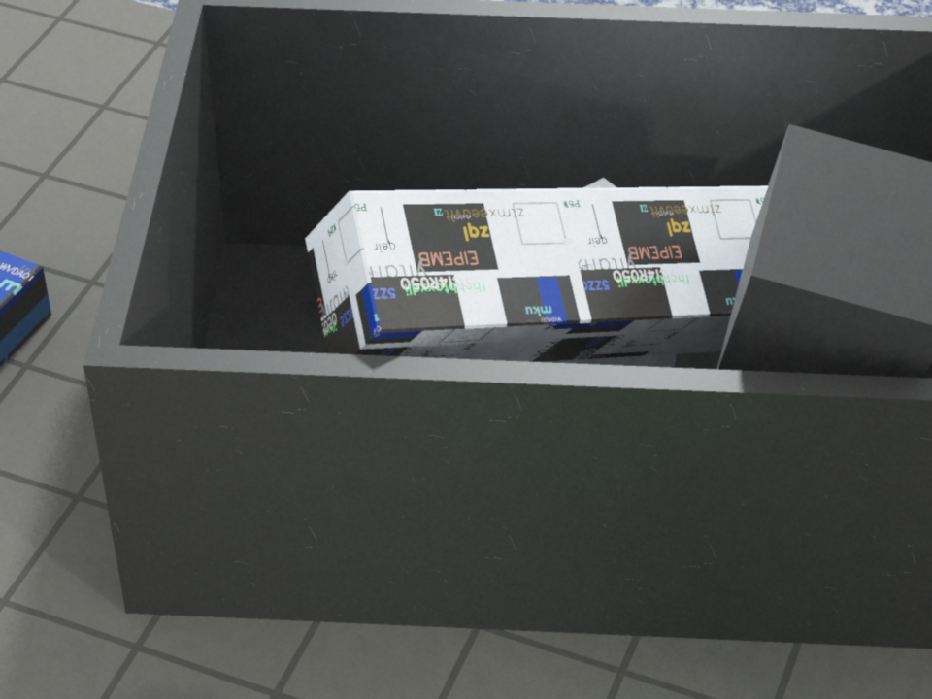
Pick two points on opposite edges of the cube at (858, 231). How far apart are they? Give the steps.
True size: about 7.3 cm
Opposite edges: (822, 373), (879, 149)
Size in pixels = sqrt((879 - 822)^2 + (373 - 149)^2) = 231 px
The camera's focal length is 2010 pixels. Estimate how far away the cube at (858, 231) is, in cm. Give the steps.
Depth = focal length * true size / size in pixels = 2010 * 7.3 / 231 = 63.5 cm
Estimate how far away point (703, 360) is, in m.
0.780
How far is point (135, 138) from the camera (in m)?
0.880
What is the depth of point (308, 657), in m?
0.680
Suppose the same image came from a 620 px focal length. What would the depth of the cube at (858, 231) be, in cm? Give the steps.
Depth = focal length * true size / size in pixels = 620 * 7.3 / 231 = 19.6 cm
